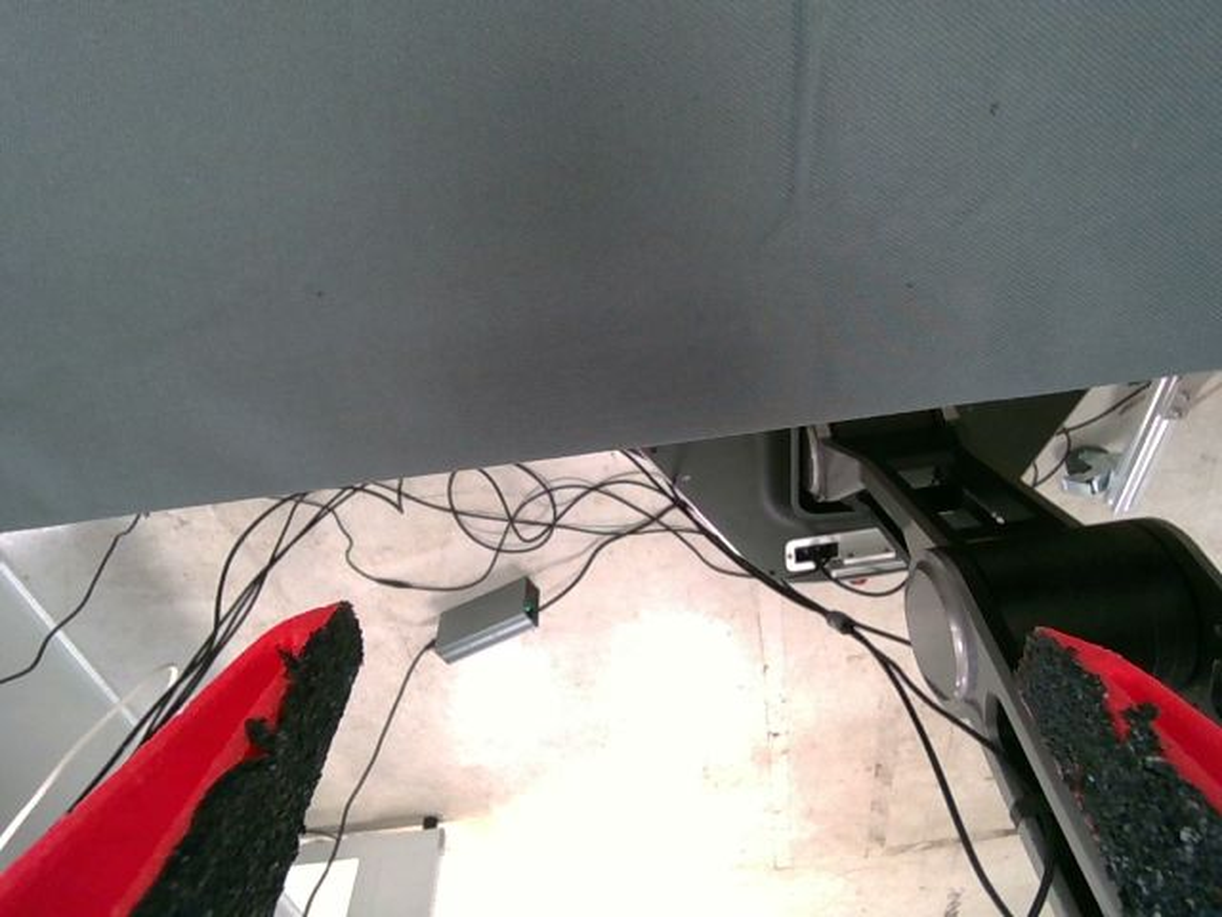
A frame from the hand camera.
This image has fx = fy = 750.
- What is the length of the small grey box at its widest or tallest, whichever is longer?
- 21 centimeters
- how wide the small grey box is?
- 9 centimeters
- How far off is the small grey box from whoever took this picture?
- 139 centimeters
